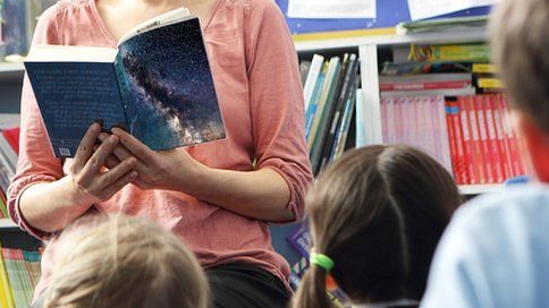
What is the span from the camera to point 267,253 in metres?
1.76

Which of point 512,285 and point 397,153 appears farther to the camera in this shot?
point 397,153

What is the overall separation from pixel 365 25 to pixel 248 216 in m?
1.07

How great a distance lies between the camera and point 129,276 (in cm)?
112

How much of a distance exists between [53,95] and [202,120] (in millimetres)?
208

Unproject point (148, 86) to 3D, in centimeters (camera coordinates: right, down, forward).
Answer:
(-17, -9, 156)

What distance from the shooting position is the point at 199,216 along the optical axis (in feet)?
5.66

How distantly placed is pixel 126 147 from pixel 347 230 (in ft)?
1.41

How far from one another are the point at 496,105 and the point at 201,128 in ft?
3.86

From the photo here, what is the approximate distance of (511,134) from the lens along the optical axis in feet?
8.54

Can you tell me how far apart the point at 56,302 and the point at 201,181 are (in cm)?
55

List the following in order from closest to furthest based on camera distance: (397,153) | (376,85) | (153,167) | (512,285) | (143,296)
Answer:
(512,285), (143,296), (397,153), (153,167), (376,85)

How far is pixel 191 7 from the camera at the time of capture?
1.90 m

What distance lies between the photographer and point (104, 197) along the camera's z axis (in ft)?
5.49

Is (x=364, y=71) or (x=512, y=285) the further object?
(x=364, y=71)

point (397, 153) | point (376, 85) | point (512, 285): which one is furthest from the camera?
point (376, 85)

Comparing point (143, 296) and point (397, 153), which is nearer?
point (143, 296)

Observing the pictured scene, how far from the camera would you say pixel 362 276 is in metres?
1.32

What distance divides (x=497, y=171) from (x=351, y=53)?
1.35ft

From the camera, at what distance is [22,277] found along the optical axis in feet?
8.46

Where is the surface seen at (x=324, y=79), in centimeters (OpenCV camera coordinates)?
(11, -16, 254)

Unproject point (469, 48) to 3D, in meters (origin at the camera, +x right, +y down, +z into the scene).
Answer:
(0.42, -0.23, 2.58)

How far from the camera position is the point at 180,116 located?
1591mm
